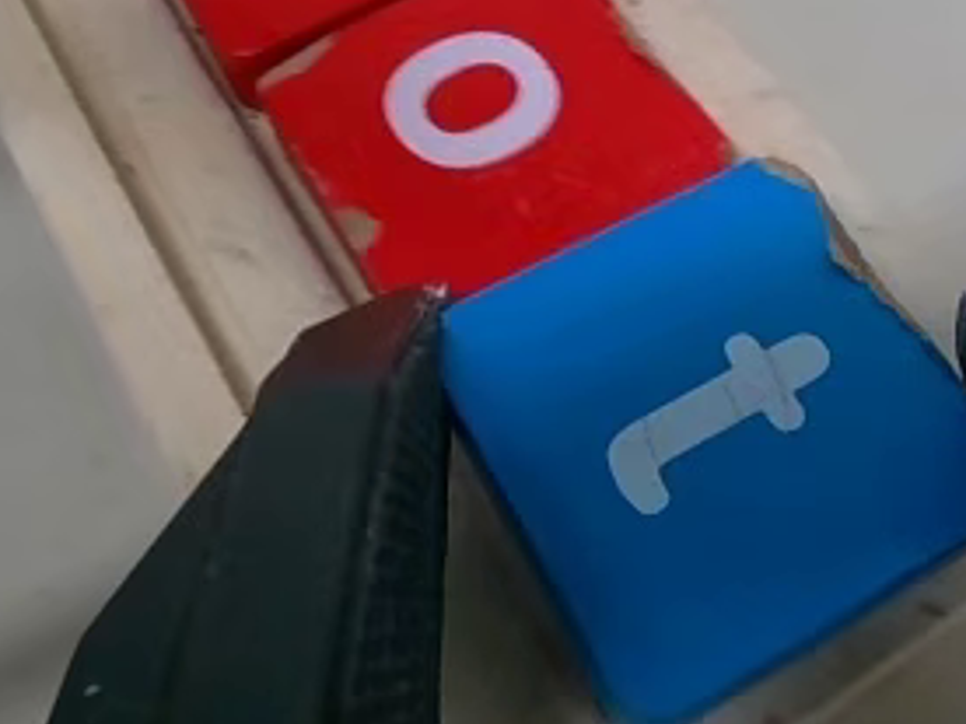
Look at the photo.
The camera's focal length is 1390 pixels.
If the red letter block @ (477, 124) is dragged toward the blue tile @ (726, 452), which side of the red letter block @ (477, 124) trails, right or left?
[A] right [B] left
B
If some code reports x(the blue tile @ (726, 452)) < x(the red letter block @ (477, 124)) for this photo, which way across the image, right or left, does its x-axis run?
[A] right [B] left
B
